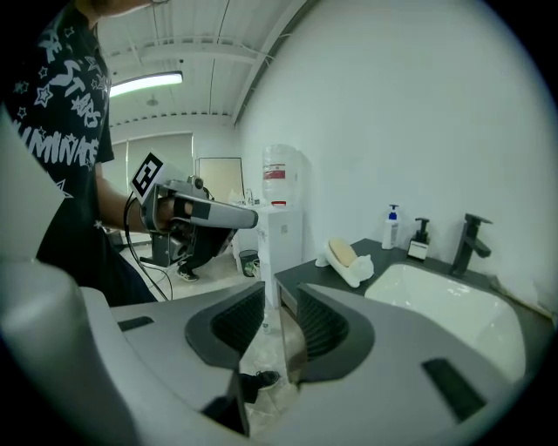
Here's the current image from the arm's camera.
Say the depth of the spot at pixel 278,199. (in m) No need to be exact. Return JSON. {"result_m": 0.92}
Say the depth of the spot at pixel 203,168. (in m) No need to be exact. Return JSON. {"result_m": 2.32}
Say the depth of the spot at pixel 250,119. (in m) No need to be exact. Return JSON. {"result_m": 1.80}
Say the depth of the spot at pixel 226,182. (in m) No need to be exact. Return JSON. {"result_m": 2.51}
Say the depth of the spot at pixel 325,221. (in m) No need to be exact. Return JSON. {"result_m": 0.78}
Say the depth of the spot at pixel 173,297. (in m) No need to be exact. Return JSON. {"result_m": 1.04}
